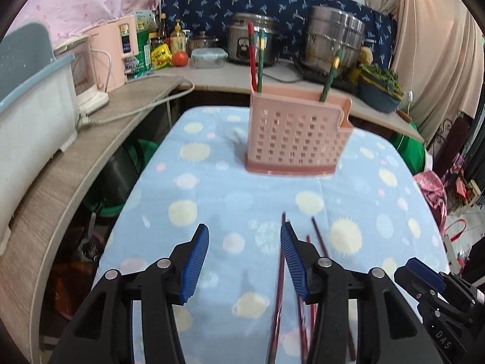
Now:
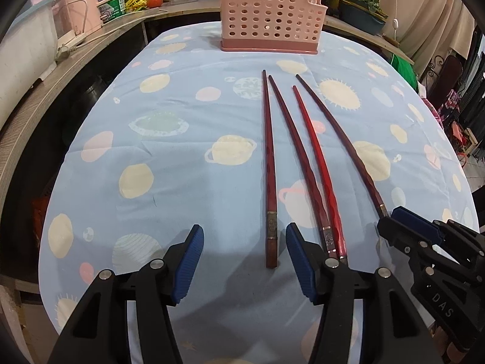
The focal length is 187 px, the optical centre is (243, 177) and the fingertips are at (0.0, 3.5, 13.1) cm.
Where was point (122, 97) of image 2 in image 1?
[151, 219]
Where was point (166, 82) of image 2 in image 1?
[194, 215]
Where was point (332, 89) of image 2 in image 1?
[341, 232]
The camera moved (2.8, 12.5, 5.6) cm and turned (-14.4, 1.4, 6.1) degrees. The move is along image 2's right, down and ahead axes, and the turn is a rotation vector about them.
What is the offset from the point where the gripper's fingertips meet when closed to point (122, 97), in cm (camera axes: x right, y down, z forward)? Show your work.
Same point in image 1: (151, 219)
Lens distortion: too large to triangulate
Depth ≈ 20.1 cm
Right of the camera ≈ -16.9 cm
Down from the camera ≈ -11.1 cm
Offset = (right, down, depth) - fingertips = (-16.9, -11.1, 20.1) - (0.0, 3.5, 13.1) = (-16.9, -14.6, 7.0) cm
Would the fingertips close on that exact spot? no
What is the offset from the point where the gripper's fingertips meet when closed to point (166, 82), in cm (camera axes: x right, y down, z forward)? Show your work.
Same point in image 1: (194, 215)
Lens distortion: too large to triangulate
Depth ≈ 21.5 cm
Right of the camera ≈ -10.5 cm
Down from the camera ≈ -13.0 cm
Offset = (right, down, depth) - fingertips = (-10.5, -13.0, 21.5) - (0.0, 3.5, 13.1) = (-10.5, -16.5, 8.4) cm
Would the fingertips close on that exact spot? no
